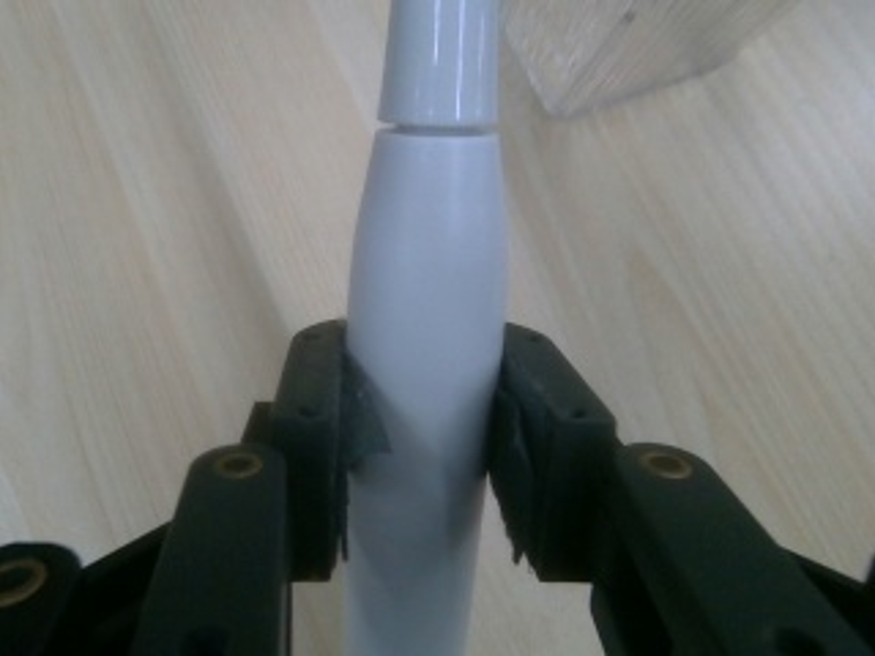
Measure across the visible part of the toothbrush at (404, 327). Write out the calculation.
Physical span ≈ 2.2 cm
Endpoints: (348, 327), (501, 328)
Apparent span = √((501 - 348)² + (328 - 327)²) = 153 px
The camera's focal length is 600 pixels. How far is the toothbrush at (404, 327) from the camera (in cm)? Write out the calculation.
Depth = focal length × physical span / apparent span = 600 × 2.2 / 153 = 8.6 cm
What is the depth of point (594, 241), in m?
0.198
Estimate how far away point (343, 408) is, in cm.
8.6
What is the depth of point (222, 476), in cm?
6.7
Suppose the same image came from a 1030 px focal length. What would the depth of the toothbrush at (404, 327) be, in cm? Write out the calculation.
Depth = focal length × physical span / apparent span = 1030 × 2.2 / 153 = 14.8 cm
